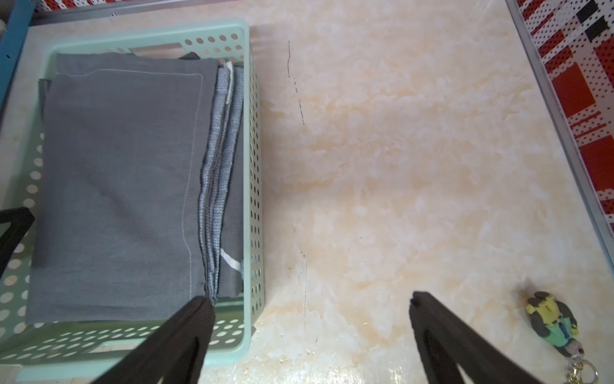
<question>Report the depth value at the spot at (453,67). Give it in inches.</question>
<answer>12.9</answer>
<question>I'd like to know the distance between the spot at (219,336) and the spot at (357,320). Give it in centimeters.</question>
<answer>15.0</answer>
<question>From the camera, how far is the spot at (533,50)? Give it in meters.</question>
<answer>0.335</answer>
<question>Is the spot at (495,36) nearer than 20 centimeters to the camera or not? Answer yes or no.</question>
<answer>no</answer>
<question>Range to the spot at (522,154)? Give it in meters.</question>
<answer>0.291</answer>
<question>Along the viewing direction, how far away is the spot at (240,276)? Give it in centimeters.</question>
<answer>21.7</answer>
